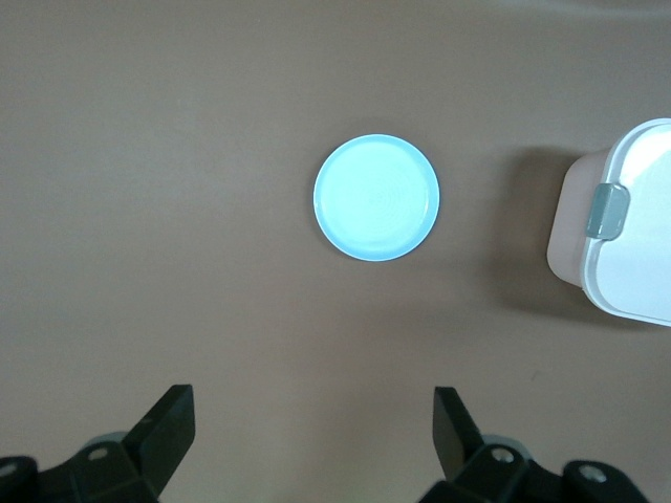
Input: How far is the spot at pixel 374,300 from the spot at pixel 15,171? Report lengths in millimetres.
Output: 575 mm
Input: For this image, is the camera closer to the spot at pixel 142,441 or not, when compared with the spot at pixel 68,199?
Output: yes
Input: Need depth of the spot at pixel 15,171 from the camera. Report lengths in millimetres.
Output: 602 mm
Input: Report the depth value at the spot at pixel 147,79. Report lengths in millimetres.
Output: 590 mm
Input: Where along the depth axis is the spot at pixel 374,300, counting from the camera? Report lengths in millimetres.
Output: 637 mm
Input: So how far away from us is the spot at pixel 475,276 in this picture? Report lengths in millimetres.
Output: 636 mm
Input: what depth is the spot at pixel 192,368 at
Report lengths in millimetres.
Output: 645 mm
